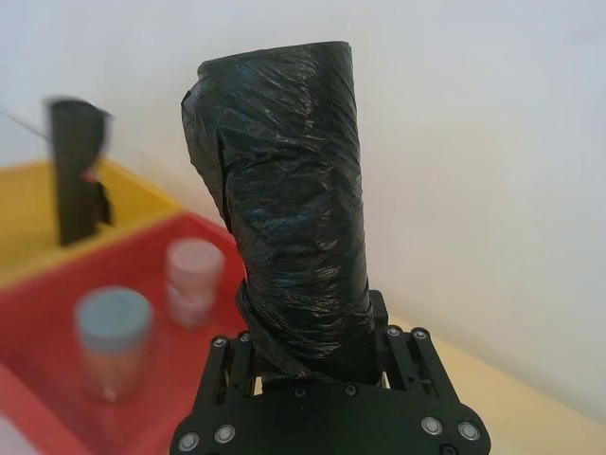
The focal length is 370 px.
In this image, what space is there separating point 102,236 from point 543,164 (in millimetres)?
383

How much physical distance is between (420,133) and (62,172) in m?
0.346

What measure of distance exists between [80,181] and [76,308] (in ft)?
0.420

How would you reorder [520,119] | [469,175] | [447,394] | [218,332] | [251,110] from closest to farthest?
1. [251,110]
2. [447,394]
3. [520,119]
4. [469,175]
5. [218,332]

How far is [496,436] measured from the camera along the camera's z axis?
343 mm

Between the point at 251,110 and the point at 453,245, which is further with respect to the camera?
the point at 453,245

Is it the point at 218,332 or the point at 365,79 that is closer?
the point at 365,79

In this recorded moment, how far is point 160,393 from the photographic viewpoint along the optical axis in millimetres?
307

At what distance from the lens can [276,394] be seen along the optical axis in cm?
11.5

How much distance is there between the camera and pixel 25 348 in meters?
0.306

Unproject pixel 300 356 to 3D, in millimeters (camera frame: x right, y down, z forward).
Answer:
(-1, 45, 131)

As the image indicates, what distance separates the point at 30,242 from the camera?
16.03 inches

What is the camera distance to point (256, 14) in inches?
14.27

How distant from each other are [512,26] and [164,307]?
38.2 cm

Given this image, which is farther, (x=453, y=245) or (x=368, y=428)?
(x=453, y=245)

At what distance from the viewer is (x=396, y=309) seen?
0.405m

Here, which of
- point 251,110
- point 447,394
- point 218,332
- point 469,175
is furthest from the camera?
point 218,332

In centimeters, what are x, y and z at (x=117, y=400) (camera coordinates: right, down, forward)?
(-14.8, 13.7, 29.3)

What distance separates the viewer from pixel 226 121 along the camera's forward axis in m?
0.102

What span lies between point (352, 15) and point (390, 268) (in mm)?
242

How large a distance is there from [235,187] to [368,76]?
26.2 cm

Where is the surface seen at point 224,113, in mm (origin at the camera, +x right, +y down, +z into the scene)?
(-22, -31, 101)

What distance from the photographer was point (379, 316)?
150 millimetres
